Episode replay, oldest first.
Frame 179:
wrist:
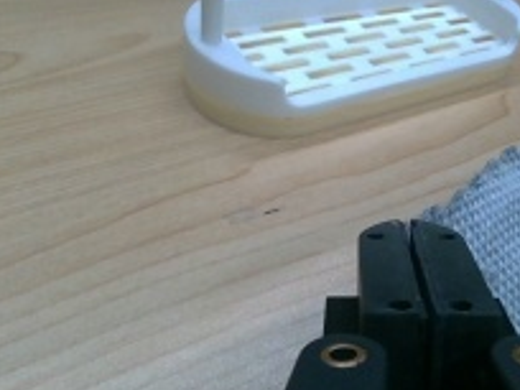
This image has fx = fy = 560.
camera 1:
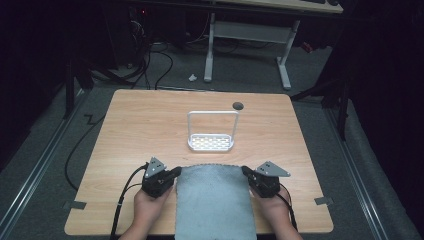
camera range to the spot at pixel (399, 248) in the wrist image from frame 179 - 10 cm
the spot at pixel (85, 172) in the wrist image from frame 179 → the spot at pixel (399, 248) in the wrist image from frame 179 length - 13 cm
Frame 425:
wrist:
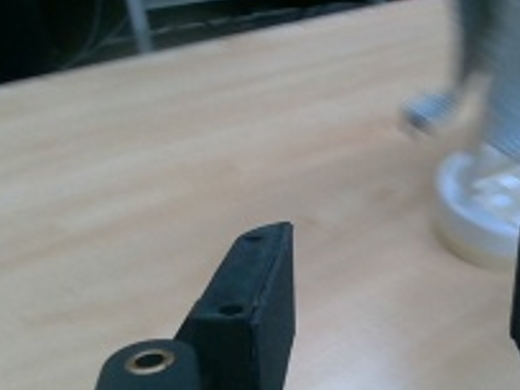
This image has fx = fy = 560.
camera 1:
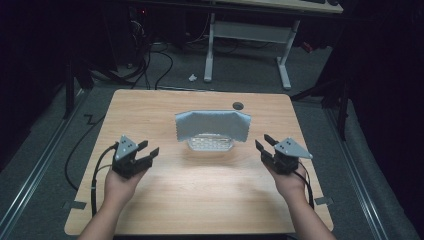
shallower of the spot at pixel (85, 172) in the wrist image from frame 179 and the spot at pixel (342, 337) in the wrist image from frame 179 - the spot at pixel (342, 337) in the wrist image from frame 179
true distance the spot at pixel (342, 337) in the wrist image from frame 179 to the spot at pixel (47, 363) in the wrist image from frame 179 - 10 cm
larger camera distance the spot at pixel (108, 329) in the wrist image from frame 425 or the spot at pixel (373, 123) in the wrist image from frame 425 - the spot at pixel (373, 123) in the wrist image from frame 425
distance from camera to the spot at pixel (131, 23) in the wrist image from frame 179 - 26 cm
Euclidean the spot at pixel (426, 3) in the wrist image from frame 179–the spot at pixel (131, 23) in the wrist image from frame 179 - 14 cm
